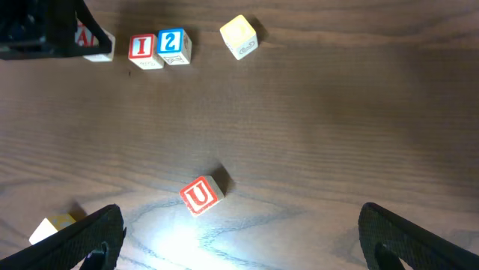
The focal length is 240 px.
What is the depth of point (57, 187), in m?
0.302
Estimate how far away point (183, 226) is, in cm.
26.8
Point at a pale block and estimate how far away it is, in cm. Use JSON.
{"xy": [54, 223], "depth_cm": 26.8}
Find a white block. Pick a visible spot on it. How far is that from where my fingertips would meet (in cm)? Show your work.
Where the fingertips would meet: at (236, 223), depth ~ 9.5 cm
White block: at (144, 56), depth ~ 27.4 cm
Ahead = object depth - fingertip depth = 27.4 - 9.5 = 17.9 cm
Right of the fingertips ~ -10.5 cm
Down from the fingertips ~ -12.2 cm
Straight-line distance = sqrt(ahead**2 + right**2 + down**2) = sqrt(17.9**2 + (-10.5)**2 + (-12.2)**2) = 24.1 cm
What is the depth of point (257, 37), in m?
0.289
